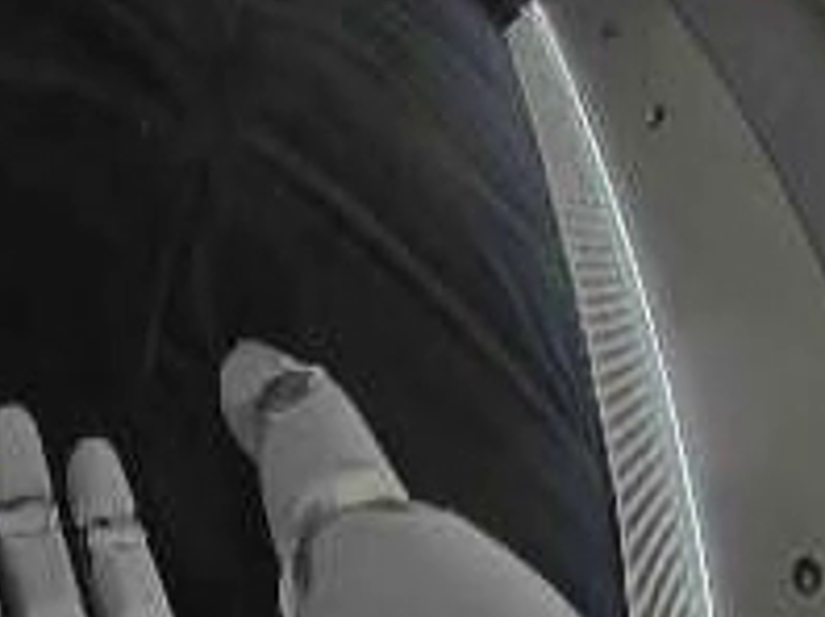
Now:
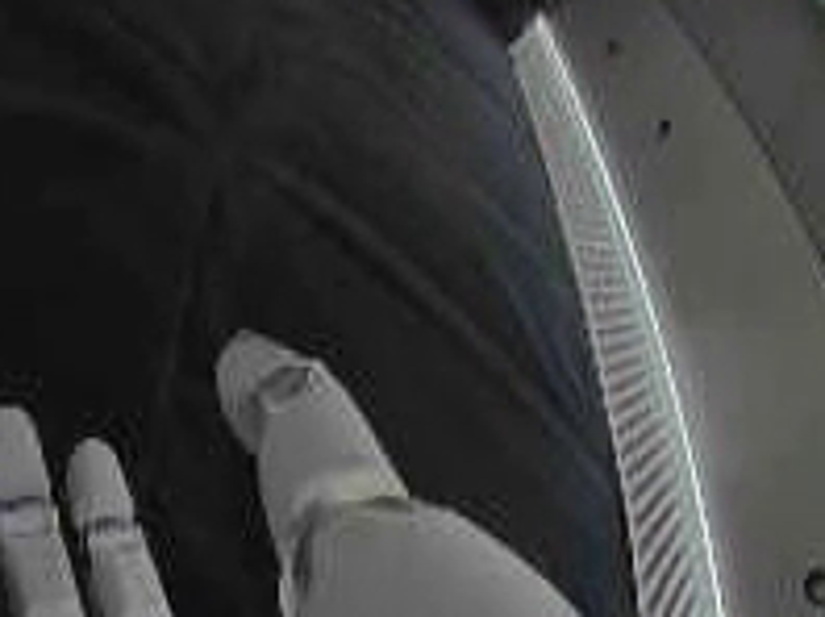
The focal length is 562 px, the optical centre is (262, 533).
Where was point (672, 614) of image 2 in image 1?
[660, 606]
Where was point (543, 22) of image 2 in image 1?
[539, 6]
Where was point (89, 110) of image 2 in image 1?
[78, 87]
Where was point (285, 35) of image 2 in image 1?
[279, 15]
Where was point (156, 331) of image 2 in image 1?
[142, 311]
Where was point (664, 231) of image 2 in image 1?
[659, 223]
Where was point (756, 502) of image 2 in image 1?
[747, 496]
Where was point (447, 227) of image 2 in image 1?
[441, 212]
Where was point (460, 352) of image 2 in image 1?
[451, 338]
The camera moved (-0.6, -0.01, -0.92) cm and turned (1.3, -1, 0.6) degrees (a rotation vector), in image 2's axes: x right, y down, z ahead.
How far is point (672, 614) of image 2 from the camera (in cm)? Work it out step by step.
In image 1: (660, 606)
Lens distortion: too large to triangulate
Estimated depth: about 120.7 cm
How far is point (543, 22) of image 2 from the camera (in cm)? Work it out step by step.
In image 1: (539, 6)
Lens distortion: too large to triangulate
Estimated depth: about 221.2 cm
